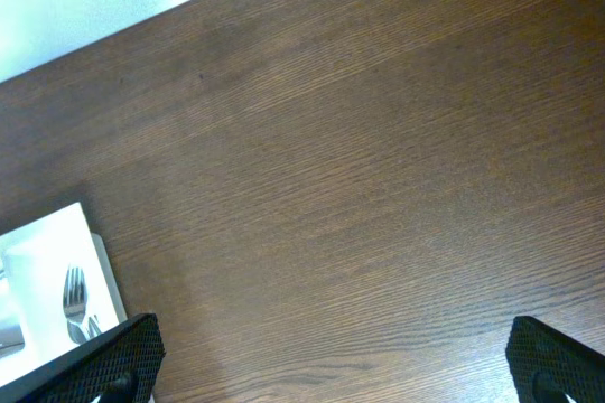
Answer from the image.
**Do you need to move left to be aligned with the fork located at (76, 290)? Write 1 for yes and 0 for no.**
1

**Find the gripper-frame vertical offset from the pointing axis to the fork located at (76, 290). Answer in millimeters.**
Go 162 millimeters down.

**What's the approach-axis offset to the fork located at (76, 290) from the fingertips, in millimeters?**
217 millimeters along the approach axis.

